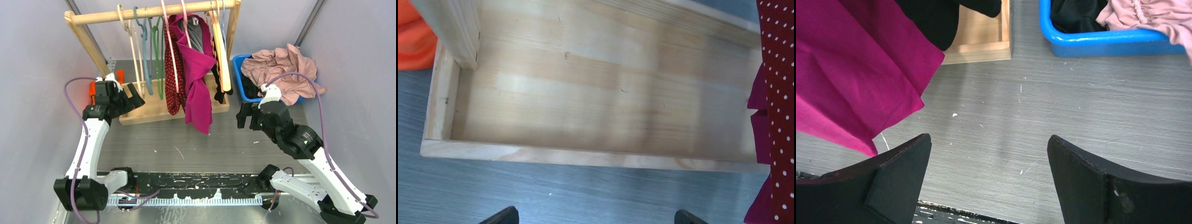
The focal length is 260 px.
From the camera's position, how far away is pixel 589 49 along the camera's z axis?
0.337m

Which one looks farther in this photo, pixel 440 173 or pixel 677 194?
pixel 677 194

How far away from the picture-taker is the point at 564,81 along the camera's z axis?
0.330 metres

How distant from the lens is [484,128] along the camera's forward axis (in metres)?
0.302

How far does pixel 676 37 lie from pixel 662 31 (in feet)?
0.088

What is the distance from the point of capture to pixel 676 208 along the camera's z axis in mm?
418

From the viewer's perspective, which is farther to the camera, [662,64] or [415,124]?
[662,64]

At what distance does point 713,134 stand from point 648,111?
0.137 meters

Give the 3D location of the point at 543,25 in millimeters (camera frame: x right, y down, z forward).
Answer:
(-63, -104, 314)

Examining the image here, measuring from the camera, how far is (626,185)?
0.379m

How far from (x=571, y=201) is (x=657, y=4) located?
0.287 metres

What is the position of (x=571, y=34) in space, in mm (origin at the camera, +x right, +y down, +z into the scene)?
(-31, -97, 327)

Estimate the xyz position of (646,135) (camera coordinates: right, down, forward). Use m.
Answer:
(0.076, 0.035, 0.382)

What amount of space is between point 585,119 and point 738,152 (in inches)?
11.82

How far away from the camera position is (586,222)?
1.186 feet

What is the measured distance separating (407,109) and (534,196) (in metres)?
0.174

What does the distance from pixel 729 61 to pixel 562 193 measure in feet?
1.112

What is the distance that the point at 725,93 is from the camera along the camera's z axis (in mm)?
429

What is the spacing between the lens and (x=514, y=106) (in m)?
0.312

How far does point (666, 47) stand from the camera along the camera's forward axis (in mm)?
378
